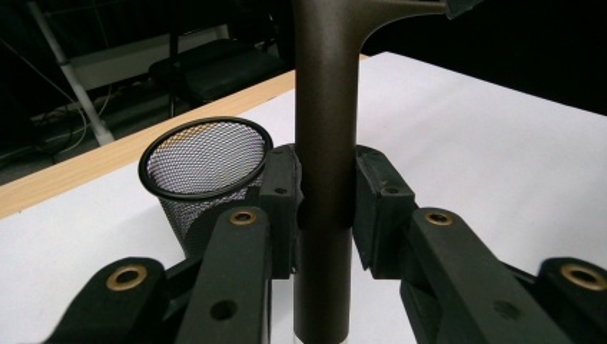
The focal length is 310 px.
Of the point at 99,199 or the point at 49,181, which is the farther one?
the point at 49,181

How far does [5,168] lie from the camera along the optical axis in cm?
137.1

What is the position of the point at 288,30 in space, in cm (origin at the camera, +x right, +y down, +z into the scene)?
(-6.0, -55.8, 122.3)

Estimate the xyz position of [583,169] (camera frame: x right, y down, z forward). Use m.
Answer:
(0.297, -0.003, 0.327)

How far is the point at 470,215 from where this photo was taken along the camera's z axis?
287mm

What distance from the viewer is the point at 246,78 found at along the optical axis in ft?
3.46

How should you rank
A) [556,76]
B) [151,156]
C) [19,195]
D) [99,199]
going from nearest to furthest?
[151,156]
[99,199]
[19,195]
[556,76]

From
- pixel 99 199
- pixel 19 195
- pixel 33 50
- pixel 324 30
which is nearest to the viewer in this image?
pixel 324 30

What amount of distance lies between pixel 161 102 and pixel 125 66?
36.0cm

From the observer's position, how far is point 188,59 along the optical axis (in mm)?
1146

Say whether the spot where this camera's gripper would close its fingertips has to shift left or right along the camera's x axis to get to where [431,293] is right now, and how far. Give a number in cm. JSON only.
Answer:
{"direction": "right", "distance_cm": 1.8}

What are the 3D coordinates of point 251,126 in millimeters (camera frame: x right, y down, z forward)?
(-40, -34, 235)

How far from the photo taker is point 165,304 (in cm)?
6.2

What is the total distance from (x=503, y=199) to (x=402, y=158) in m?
0.10

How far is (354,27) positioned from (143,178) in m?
0.17

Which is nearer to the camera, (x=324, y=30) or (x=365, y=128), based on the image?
(x=324, y=30)

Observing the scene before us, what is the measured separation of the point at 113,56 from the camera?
1384 mm

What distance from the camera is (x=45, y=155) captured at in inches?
56.41

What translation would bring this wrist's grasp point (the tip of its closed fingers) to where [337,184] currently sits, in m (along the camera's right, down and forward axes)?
(-0.001, -0.004, -0.030)

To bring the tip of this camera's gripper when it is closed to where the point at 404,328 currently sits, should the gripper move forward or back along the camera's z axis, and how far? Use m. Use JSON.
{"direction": "forward", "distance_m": 0.101}

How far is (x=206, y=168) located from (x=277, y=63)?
94.3cm

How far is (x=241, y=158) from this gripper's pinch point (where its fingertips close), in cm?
15.0

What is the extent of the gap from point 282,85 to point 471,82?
11.96 inches

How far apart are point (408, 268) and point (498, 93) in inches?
18.94

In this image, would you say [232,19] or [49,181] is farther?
[232,19]

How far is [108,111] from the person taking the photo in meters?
1.73

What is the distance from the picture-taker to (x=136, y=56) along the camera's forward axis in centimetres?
143.5
